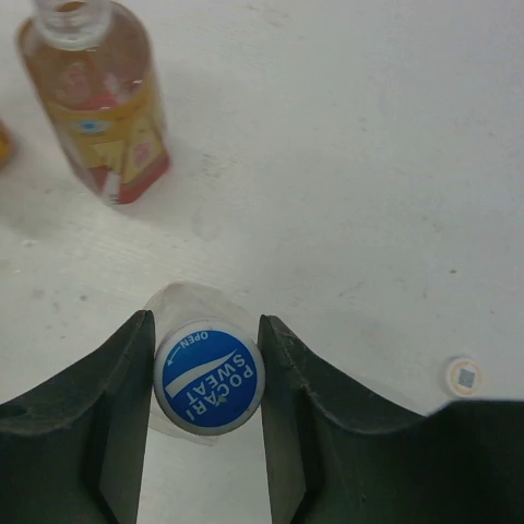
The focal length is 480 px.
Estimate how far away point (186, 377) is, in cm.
11.9
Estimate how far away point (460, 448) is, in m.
0.035
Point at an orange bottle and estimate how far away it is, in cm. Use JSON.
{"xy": [84, 44], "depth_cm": 20.1}
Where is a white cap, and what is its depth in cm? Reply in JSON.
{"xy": [210, 377], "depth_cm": 12.0}
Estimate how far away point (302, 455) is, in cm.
7.3
